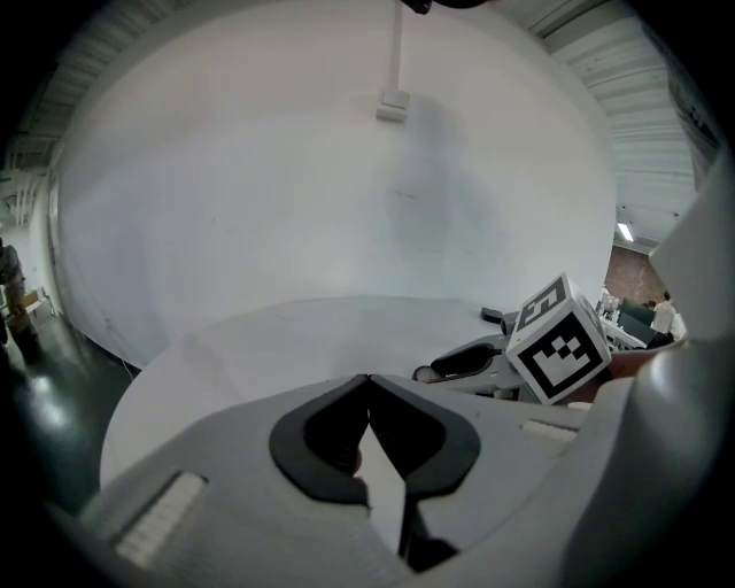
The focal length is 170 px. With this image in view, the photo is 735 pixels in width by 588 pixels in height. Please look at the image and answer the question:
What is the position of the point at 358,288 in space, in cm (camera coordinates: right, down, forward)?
(-2.1, -1.1, 54.2)

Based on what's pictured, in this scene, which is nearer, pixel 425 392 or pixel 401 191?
pixel 425 392

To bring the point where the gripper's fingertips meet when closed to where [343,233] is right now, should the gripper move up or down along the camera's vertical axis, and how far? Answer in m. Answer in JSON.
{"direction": "up", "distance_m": 0.223}

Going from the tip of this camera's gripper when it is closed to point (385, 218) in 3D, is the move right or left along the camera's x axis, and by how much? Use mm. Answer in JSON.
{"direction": "right", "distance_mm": 49}

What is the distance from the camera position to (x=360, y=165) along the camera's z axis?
422 mm

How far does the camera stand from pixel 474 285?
580 millimetres

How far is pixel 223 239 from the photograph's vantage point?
446 mm

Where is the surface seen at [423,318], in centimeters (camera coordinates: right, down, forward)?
(14.9, 6.8, 43.2)

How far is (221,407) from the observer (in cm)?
14.8

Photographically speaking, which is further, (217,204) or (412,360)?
(217,204)

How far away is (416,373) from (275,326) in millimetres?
279

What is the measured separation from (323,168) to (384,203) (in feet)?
0.66

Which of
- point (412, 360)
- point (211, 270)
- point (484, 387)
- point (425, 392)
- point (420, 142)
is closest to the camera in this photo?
point (425, 392)

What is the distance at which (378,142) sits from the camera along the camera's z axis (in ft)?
1.32

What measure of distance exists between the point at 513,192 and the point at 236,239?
0.97 metres

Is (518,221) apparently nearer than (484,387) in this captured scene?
No

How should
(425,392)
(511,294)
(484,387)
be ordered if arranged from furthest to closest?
(511,294), (484,387), (425,392)

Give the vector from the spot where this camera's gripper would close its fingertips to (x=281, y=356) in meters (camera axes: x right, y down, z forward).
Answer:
(-0.141, 0.050, 0.142)

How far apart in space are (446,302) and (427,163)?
0.45m

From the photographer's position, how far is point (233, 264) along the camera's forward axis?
18.77 inches

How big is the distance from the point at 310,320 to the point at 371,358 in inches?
6.52

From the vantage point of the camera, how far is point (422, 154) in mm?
421

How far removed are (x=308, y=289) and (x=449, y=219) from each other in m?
0.50

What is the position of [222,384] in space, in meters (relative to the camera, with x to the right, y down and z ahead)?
(-0.192, 0.123, 0.177)

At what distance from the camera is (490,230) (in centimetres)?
51.5

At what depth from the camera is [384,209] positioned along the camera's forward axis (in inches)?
18.50

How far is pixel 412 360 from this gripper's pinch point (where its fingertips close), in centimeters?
19.7
